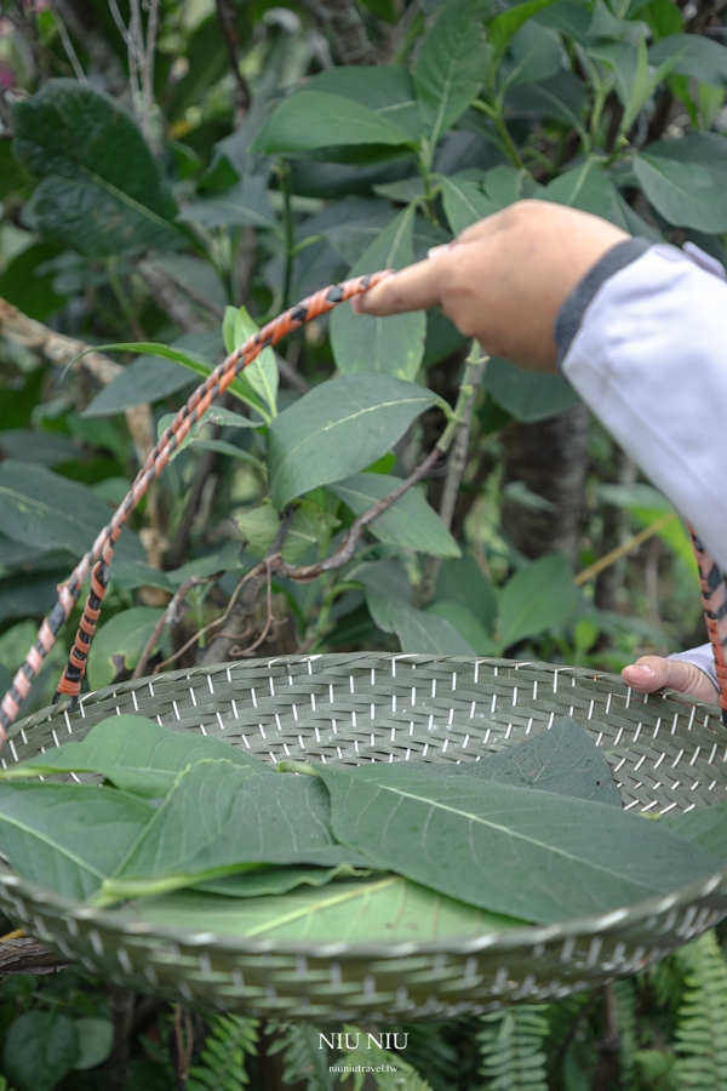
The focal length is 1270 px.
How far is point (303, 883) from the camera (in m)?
0.809
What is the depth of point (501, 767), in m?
1.005
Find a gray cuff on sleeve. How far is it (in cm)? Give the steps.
Pixel: (590, 290)
Endpoints: (557, 367), (636, 238)
Size in the image = √((636 - 557)² + (367 - 238)²) = 151 px
Actual size ≈ 8.5 cm
Depth = focal length · actual size / size in the image = 1270 · 8.5 / 151 = 71.5 cm
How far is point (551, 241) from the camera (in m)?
0.735
